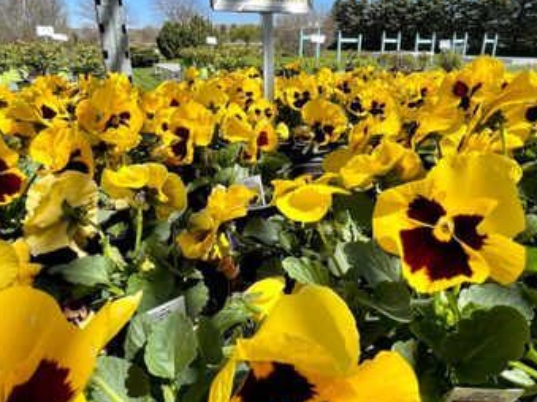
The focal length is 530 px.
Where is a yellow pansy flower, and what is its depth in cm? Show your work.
Pixel: (455, 223)
Edge pixels: (382, 247), (520, 201)
Span in the image = √((520 - 382)² + (247 - 201)²) = 145 px
Physical span ≈ 7.4 cm
Depth = focal length × physical span / span in the image = 530 × 7.4 / 145 = 27.0 cm
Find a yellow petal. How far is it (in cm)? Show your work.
Pixel: (308, 334)
Edge pixels: (236, 344), (357, 331)
Span in the image = √((357 - 236)² + (344 - 331)²) = 122 px
Physical span ≈ 4.2 cm
Depth = focal length × physical span / span in the image = 530 × 4.2 / 122 = 18.2 cm
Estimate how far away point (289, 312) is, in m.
0.189
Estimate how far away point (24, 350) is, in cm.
17.1
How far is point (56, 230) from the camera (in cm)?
38.4
